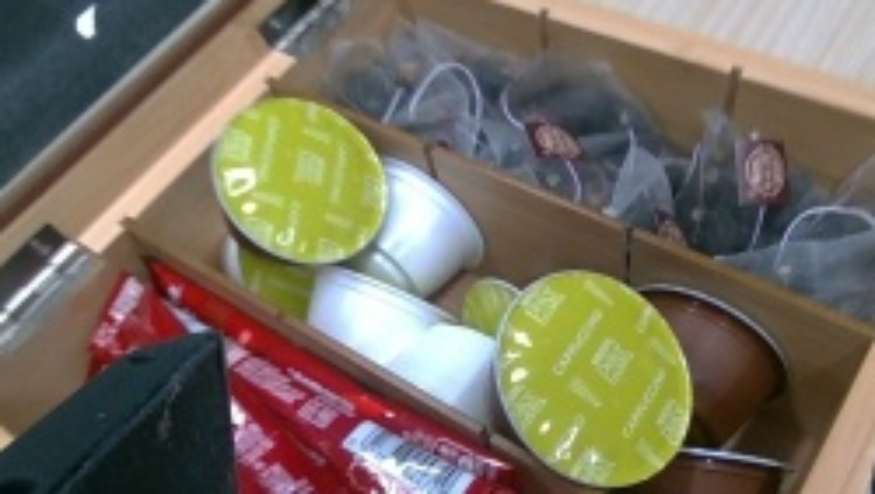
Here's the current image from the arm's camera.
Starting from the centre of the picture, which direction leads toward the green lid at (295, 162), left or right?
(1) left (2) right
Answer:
1
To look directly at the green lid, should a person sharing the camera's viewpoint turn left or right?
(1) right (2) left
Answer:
2
